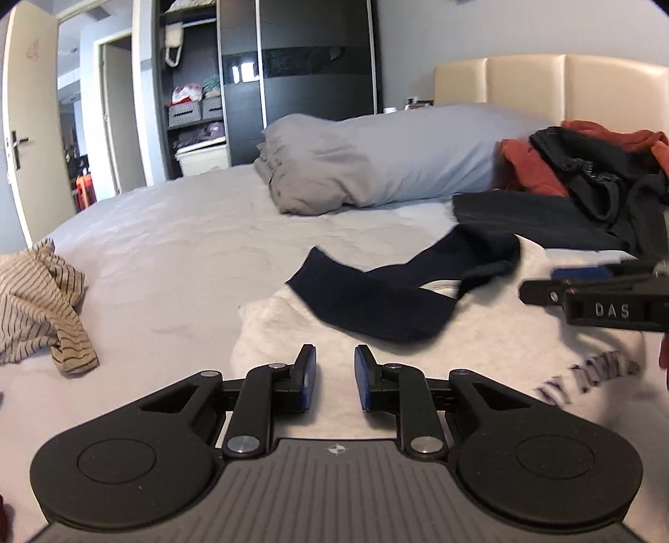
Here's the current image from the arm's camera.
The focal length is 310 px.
The flat black cloth at 535,217 has a depth from the camera of 50 centimeters.
The white sweatshirt at 502,334 has a depth from the camera of 16 centimeters.
The cream headboard at 544,88 has a depth from the camera of 85 centimeters.
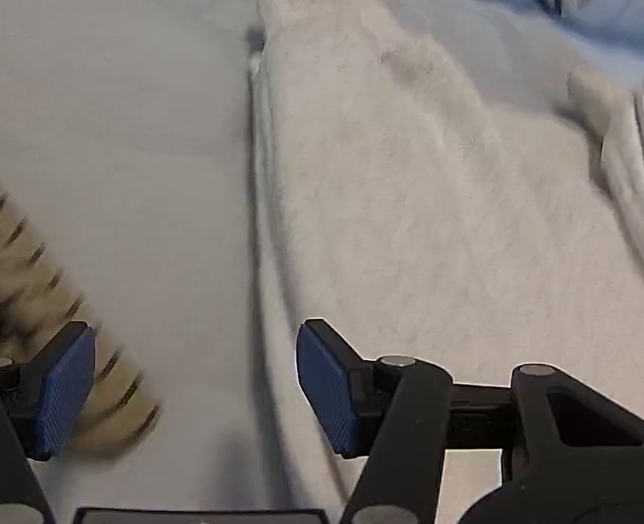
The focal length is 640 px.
The cream sweater at 453,211 has a depth from the camera of 29 centimeters.
Pixel 177,282 has a depth from the camera of 25 centimeters.
Pixel 247,23 has a depth from the camera of 37 centimeters.
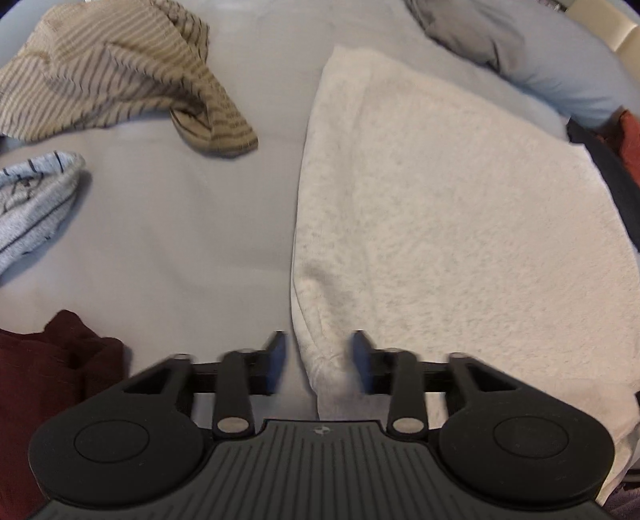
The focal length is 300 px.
The cream sweater at 460,224 has a depth from the camera of 23 centimeters.
The grey bed at 192,224 has a depth from the camera of 20 centimeters.
Pixel 235,31 has a depth from the camera of 31 centimeters.
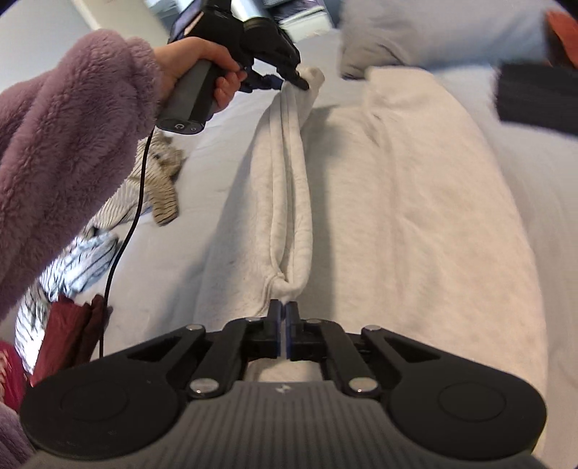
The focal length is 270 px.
Pixel 434,74 has a depth from the camera of 38 centimeters.
The dark red cloth at 68,331 has a depth from the camera of 31 centimeters.
Pixel 181,345 has a depth from the camera of 8 centimeters.
